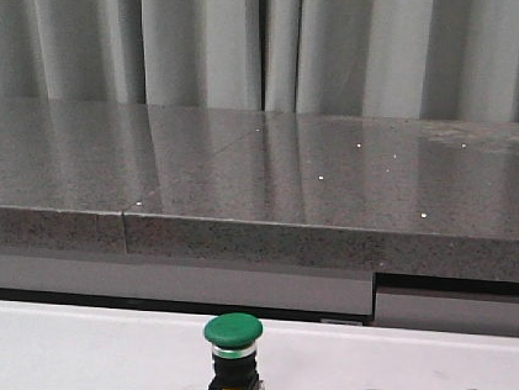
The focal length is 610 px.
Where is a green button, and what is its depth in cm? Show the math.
Location: (233, 330)
Endpoints: (204, 330), (261, 330)
Span in pixels = 261 - 204 = 57 px
Actual span ≈ 3.7 cm
Distance = focal length · actual span / span in pixels = 610 · 3.7 / 57 = 39.6 cm
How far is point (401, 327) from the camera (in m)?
0.568
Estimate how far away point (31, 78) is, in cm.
107.0
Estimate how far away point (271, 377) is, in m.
0.483
